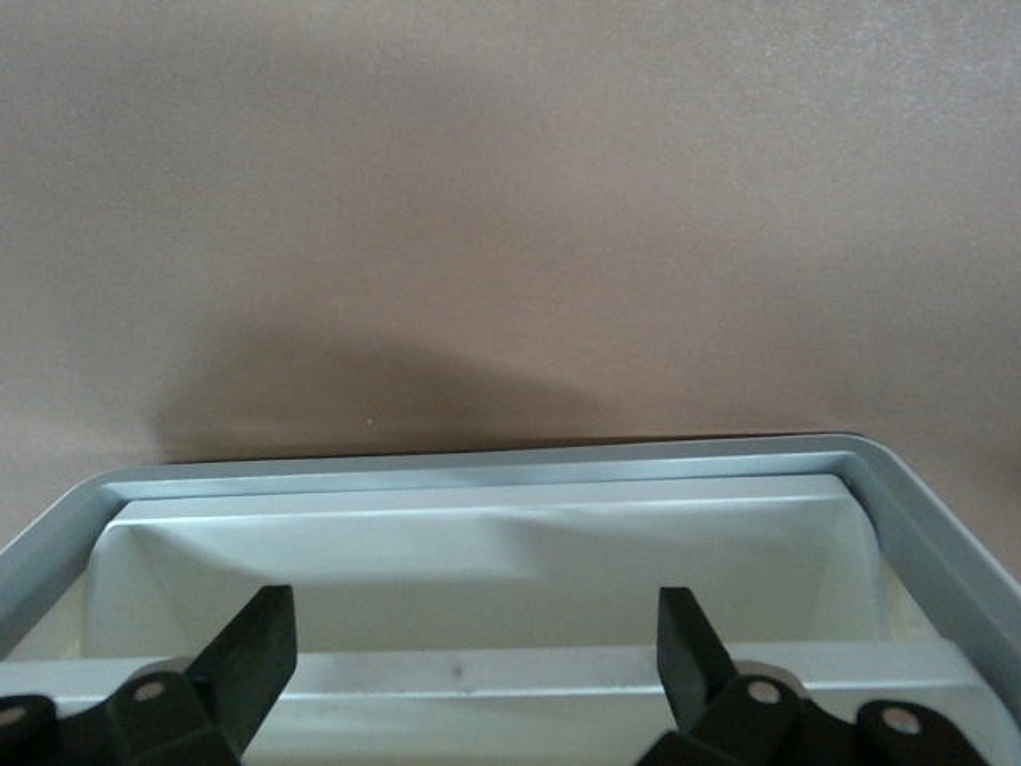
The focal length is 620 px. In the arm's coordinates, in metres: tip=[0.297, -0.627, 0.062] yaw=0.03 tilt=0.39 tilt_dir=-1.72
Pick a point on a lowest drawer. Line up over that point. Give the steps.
Lowest drawer: pixel (480, 551)
Spot straight below the gripper: (476, 623)
Gap right in the image ≈ -0.004 m
Gap up in the image ≈ -0.013 m (measured parallel to the ground, though from here the point appears above the landing spot)
Image right, in the arm's axes = (cos(yaw), sin(yaw)) = (cos(0.03), sin(0.03)) = (1.000, 0.030)
Image up, in the arm's axes = (-sin(yaw), cos(yaw)) = (-0.030, 1.000)
Move = gap right × image right + gap up × image up = -0.004 × (1.000, 0.030) + (-0.013) × (-0.030, 1.000) = (-0.004, -0.013) m
Goal = tip + move = (0.297, -0.627) + (-0.004, -0.013) = (0.293, -0.640) m
Distance to move = √((-0.004)² + (-0.013)²) = 0.014 m
Already lined up (within 0.02 m)? 0.014 < 0.02, so yes
